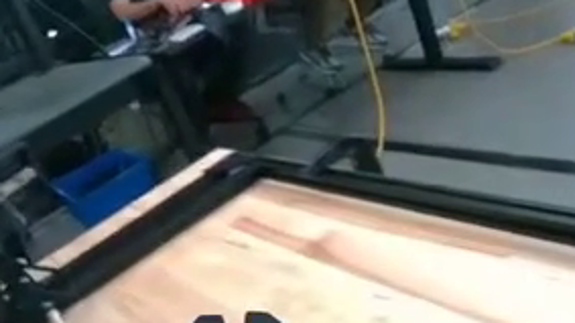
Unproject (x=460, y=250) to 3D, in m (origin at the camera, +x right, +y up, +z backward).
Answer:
(0.136, -0.073, -0.552)

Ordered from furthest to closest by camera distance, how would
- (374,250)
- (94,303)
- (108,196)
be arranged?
(108,196)
(94,303)
(374,250)

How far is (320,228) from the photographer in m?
0.673

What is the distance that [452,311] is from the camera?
0.488 meters

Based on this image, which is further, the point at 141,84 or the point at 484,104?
the point at 484,104

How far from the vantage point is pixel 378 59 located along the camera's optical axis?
3919mm

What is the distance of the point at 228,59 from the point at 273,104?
17.56 inches

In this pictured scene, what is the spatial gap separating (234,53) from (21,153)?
285.0 centimetres

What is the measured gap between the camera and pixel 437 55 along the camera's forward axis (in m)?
3.562

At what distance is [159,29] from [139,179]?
82.6cm

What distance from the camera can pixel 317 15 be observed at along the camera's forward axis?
3475 mm

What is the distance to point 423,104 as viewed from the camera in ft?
10.708

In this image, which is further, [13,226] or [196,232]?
[196,232]

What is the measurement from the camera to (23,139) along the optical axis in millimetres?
1033

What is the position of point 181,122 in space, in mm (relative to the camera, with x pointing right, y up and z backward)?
(-459, 166, -2814)

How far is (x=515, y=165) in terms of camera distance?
2.459 meters

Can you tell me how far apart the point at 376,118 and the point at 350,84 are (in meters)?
0.564

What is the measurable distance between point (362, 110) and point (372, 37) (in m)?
0.655

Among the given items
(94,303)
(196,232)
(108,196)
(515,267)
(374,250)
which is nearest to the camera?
(515,267)

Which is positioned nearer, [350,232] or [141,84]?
[350,232]

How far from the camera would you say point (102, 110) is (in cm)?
111.5

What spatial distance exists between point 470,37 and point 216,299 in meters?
3.400

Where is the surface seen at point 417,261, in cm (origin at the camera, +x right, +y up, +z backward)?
(10.5, -8.3, -56.2)
